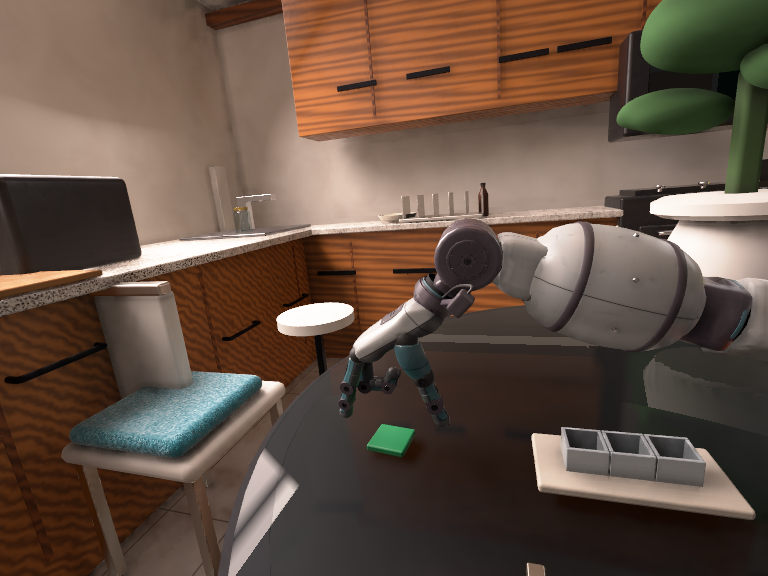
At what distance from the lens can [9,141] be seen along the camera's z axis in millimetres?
1760

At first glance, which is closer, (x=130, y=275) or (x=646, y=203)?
(x=130, y=275)

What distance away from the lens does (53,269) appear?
130.4 cm

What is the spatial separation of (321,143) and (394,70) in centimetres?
94.5

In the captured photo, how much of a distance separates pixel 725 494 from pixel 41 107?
2.768 m

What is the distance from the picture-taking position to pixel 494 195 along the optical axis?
278.1 centimetres

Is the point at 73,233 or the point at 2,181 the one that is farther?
the point at 73,233

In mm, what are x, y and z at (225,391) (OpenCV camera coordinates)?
(-506, 331, 1215)

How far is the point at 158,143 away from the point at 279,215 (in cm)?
103.3

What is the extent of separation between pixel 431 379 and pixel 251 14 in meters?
3.377

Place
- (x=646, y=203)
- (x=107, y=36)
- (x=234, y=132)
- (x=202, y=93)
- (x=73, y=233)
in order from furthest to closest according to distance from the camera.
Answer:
(x=234, y=132) → (x=202, y=93) → (x=107, y=36) → (x=646, y=203) → (x=73, y=233)

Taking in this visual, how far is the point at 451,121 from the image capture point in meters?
2.499

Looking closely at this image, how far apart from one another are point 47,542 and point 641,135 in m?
2.879

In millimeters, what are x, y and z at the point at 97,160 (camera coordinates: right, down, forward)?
(-1615, -719, 2145)

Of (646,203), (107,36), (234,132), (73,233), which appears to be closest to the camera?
(73,233)

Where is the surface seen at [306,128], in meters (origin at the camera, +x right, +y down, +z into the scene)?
(-0.519, -1.068, 2.549)

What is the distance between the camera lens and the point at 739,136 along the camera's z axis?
0.691 metres

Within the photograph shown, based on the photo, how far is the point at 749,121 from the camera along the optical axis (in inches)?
26.65

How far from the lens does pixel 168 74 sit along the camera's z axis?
103.01 inches

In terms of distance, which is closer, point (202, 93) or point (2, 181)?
point (2, 181)

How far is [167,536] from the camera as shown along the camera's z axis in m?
1.359

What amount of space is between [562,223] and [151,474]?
2142 mm

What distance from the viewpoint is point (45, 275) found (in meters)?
1.156
